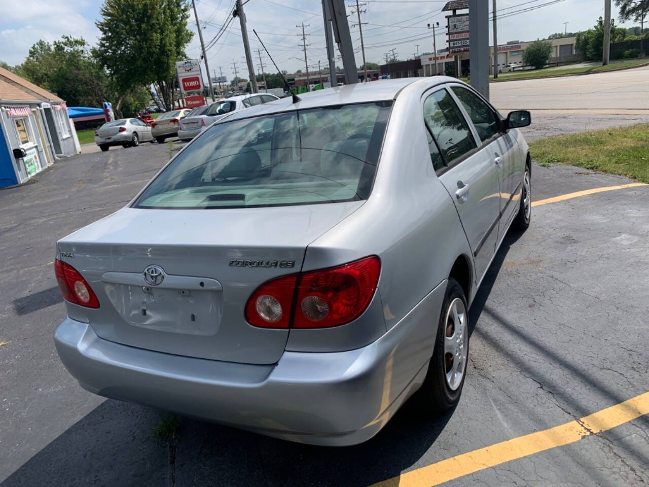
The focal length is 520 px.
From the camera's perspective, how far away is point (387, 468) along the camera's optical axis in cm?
244

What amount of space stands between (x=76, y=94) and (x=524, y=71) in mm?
60382

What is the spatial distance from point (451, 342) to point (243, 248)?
4.28 feet

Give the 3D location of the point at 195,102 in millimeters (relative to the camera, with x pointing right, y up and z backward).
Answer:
(-10295, 11270, -41562)

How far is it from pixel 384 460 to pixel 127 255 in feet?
5.02

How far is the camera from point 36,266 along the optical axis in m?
6.55

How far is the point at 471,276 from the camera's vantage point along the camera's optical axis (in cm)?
306

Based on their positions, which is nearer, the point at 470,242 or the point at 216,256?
the point at 216,256

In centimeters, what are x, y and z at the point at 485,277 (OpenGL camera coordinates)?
(138, -29, -445)

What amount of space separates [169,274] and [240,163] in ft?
3.73

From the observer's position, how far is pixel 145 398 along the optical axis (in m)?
2.30

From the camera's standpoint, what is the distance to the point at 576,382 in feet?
9.54

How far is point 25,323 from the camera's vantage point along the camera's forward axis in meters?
4.66

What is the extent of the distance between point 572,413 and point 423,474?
2.91ft

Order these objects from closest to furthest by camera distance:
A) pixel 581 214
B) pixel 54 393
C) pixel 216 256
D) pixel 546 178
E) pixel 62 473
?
pixel 216 256, pixel 62 473, pixel 54 393, pixel 581 214, pixel 546 178

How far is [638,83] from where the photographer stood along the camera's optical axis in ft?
75.1

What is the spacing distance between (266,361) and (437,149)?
162 cm

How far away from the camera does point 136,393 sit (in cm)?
231

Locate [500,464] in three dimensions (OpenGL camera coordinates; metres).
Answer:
(0.81, -1.01, -2.38)

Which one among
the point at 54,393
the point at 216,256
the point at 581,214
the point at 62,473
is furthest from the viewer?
the point at 581,214

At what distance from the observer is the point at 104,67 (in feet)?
157

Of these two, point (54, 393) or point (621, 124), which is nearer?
point (54, 393)

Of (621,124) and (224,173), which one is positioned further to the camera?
(621,124)
